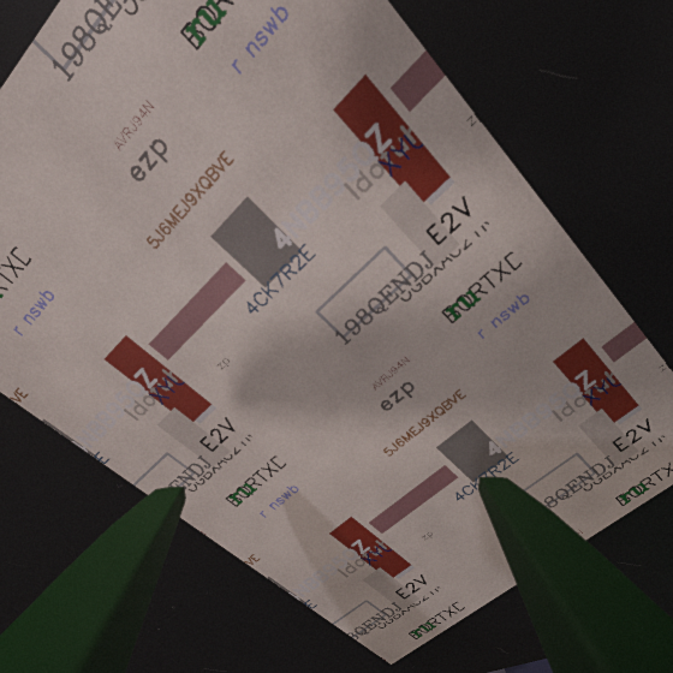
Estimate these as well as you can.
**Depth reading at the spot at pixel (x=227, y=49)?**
4.2 inches

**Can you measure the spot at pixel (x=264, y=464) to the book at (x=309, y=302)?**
2.3 inches

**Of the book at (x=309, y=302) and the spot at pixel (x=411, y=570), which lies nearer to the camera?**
the book at (x=309, y=302)

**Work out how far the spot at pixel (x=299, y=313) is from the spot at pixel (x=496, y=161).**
2.7 inches

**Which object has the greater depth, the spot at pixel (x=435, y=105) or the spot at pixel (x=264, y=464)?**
the spot at pixel (x=264, y=464)

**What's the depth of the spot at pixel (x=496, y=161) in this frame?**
4.6 inches

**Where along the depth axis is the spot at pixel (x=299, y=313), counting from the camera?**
5.1 inches

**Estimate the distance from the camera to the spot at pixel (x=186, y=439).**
5.7 inches

